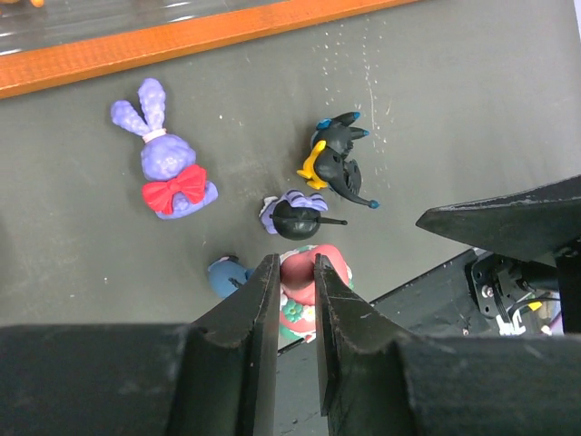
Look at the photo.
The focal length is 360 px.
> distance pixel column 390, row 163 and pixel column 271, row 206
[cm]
13.9cm
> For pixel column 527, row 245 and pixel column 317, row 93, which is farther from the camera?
pixel column 317, row 93
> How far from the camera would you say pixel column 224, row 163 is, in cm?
27.3cm
